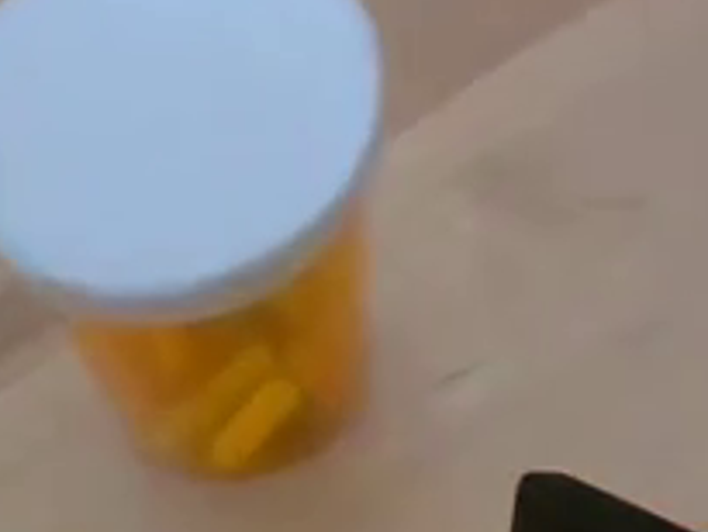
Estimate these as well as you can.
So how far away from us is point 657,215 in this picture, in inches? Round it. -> Estimated at 7 inches.
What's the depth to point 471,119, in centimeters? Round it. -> It's about 18 centimeters away.
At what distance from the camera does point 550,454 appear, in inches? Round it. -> It's roughly 6 inches from the lens.
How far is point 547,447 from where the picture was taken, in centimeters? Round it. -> About 16 centimeters.
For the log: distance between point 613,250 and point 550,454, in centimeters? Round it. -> Roughly 3 centimeters.
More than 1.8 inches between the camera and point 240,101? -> yes
